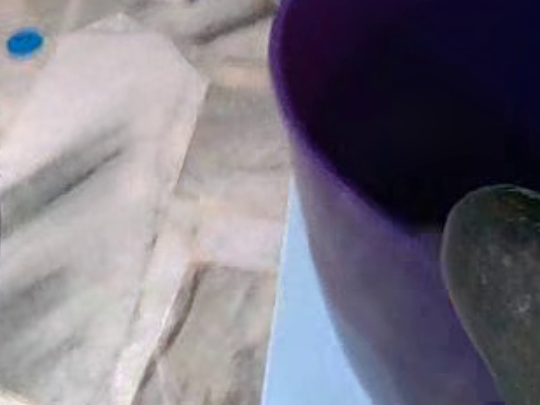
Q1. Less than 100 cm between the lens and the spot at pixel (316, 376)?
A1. yes

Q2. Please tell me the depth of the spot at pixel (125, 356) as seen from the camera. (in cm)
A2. ~88.1 cm

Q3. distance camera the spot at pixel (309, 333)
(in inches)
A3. ~22.1 in

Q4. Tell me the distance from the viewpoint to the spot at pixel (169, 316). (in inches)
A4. ~35.8 in

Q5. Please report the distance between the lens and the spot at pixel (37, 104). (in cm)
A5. ~116.1 cm

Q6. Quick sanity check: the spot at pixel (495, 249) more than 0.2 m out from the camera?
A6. no

